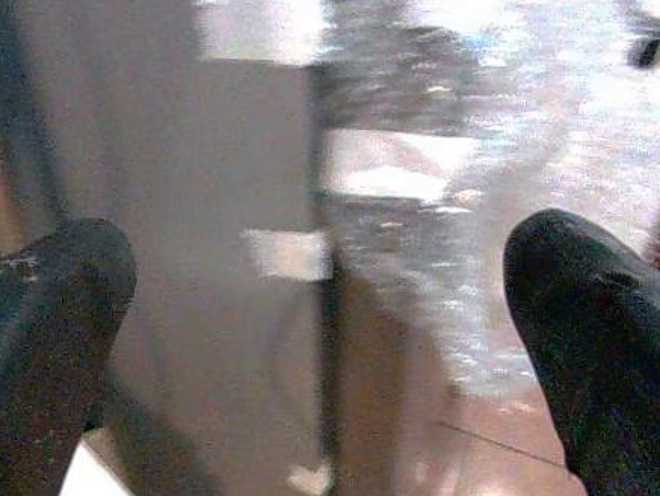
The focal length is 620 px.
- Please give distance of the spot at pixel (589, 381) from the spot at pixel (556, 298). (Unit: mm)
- 13 millimeters
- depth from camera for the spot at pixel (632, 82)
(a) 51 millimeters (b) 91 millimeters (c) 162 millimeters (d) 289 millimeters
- (d)
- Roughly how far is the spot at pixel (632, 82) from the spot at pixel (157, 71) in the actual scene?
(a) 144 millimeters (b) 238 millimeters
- (b)
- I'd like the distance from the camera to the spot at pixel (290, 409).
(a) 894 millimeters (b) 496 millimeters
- (b)
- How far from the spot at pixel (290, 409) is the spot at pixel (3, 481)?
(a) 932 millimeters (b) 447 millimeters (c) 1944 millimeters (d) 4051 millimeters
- (b)
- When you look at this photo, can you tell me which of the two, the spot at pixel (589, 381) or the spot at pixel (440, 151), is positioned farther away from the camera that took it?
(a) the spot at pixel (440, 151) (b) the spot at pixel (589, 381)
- (a)
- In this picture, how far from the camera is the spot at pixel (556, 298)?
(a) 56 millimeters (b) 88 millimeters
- (b)
